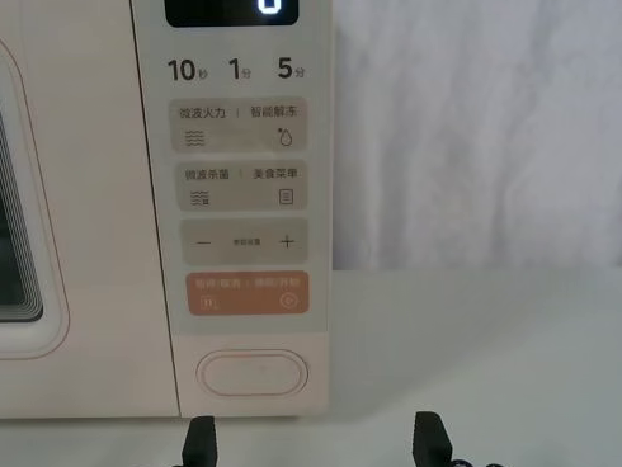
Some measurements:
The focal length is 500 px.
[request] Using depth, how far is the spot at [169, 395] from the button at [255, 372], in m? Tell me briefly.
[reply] Straight line: 0.049 m.
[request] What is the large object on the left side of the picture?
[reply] It is a light-coloured microwave oven.
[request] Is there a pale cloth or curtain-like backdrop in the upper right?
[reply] Yes, there is.
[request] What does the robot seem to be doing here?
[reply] It seems to be getting ready to operate an appliance by its front buttons.
